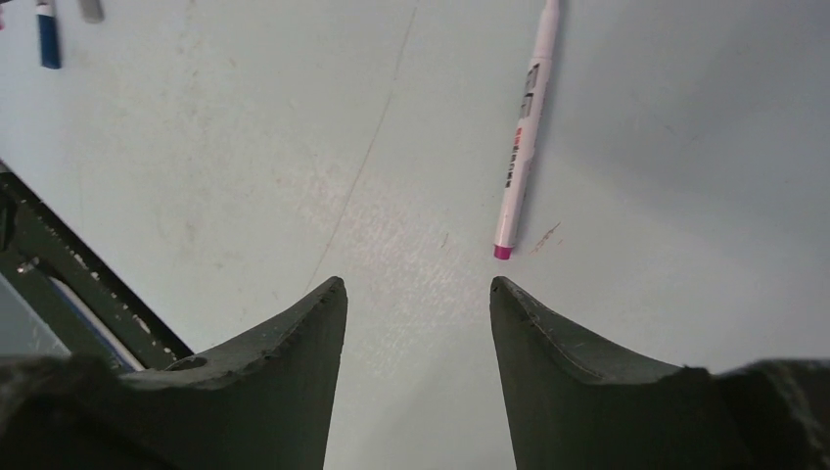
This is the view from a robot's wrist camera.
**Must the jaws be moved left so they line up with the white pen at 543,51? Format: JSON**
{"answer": false}

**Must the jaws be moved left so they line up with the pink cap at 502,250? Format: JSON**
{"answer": false}

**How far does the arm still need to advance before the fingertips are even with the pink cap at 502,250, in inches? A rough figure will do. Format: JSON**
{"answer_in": 2}

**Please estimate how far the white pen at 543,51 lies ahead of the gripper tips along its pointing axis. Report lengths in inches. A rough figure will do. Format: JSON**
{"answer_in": 4}

